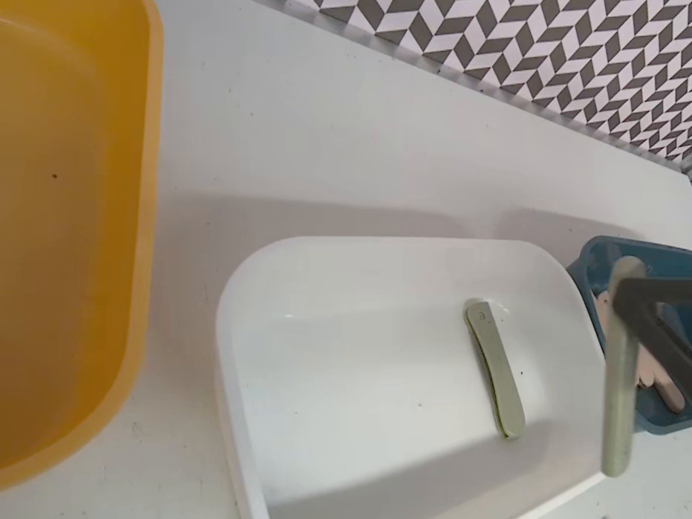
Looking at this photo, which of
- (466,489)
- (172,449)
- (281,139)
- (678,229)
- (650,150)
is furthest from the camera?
(650,150)

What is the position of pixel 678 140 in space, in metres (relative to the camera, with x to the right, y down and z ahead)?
(0.508, -0.181, 0.677)

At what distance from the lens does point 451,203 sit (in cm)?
43.4

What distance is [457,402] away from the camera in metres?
0.346

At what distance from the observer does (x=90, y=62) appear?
33.9 centimetres

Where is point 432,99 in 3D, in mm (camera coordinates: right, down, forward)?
(82, -138, 473)

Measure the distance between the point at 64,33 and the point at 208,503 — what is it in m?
0.242

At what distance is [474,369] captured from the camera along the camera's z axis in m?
0.363

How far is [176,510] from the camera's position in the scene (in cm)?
26.6

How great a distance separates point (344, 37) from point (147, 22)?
0.779 feet

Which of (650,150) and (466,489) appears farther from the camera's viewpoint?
(650,150)

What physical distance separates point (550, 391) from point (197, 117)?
0.998ft

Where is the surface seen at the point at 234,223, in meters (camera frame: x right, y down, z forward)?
(-0.061, -0.019, 0.346)

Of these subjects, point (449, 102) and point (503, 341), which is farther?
point (449, 102)

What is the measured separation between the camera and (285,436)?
0.296 m

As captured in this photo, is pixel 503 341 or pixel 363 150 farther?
pixel 363 150

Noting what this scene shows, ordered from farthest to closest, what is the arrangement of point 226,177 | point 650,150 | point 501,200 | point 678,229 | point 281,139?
point 650,150
point 678,229
point 501,200
point 281,139
point 226,177

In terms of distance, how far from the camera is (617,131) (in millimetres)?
641

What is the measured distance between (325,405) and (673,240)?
1.740ft

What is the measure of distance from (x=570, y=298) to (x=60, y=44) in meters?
0.334

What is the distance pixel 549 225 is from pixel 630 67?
0.236m

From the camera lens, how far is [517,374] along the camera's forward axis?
374 millimetres

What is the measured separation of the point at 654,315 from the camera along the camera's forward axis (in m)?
0.190
